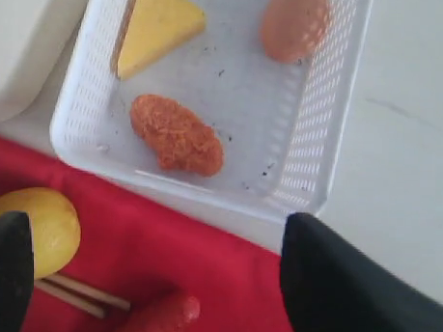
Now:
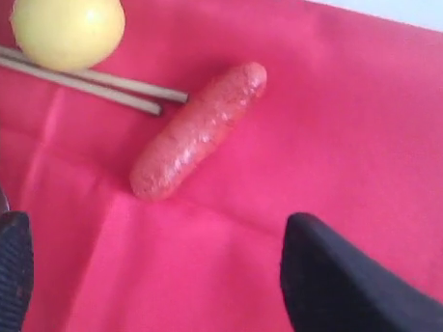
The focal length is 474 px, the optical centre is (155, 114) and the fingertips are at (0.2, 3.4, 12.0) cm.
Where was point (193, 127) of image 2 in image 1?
out of view
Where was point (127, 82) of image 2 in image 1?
[79, 285]
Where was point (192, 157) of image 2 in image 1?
out of view
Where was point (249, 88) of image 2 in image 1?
[184, 323]
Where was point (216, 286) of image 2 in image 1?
out of view
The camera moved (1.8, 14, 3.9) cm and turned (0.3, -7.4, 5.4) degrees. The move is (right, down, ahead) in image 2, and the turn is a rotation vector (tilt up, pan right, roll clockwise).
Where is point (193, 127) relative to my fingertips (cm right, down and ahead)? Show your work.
Same point in image 1: out of view, so can't triangulate
Depth by eye ≈ 25.4 cm
Right of the camera = (x - centre x) · depth / focal length = (193 - 155) · 25.4 / 474 = 2.0 cm
Down from the camera = (y - centre y) · depth / focal length = (127 - 114) · 25.4 / 474 = 0.7 cm
Offset = (right, down, depth) - fingertips = (2.0, 0.7, 25.4) - (0.2, 3.4, 12.0) = (1.8, -2.7, 13.4) cm
Would the fingertips close on that exact spot? no
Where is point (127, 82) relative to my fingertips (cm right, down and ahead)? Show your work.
Same point in image 1: (79, 285)
Lens distortion: small
Corrected for the turn = (79, 285) rotated by (-0.3, 7.4, -5.4) degrees = (157, 290)
Shift in y = 290 - 82 = 208 px
Pixels from centre = 290 - 114 = 176 px
Depth = (focal length · move down - pixels from centre · move ahead) / shift = (474 · 14 - 176 · 3.9) / 208 = (6636 - 686.4) / 208 = 5949.6 / 208 = 28.6 cm
Right of the camera = (x - centre x) · depth / focal length = (127 - 155) · 28.6 / 474 = -1.7 cm
Down from the camera = (y - centre y) · depth / focal length = (82 - 114) · 28.6 / 474 = -1.9 cm
Offset = (right, down, depth) - fingertips = (-1.7, -1.9, 28.6) - (0.2, 3.4, 12.0) = (-1.9, -5.3, 16.6) cm
Would the fingertips close on that exact spot? no
